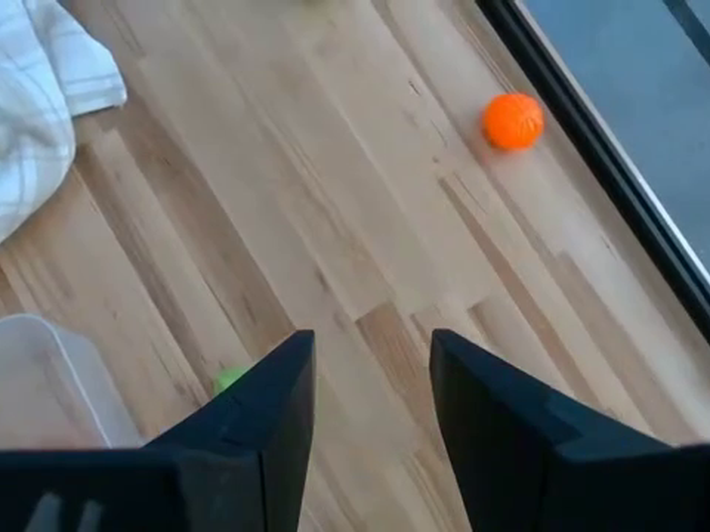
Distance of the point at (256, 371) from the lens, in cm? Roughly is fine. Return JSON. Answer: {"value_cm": 8}
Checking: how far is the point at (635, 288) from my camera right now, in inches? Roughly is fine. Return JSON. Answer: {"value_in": 18}
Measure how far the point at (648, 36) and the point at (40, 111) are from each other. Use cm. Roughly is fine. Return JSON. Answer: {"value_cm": 125}
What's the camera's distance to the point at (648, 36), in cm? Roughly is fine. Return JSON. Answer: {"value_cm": 112}
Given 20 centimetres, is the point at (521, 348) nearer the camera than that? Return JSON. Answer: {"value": false}
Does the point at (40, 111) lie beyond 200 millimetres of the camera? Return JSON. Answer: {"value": true}
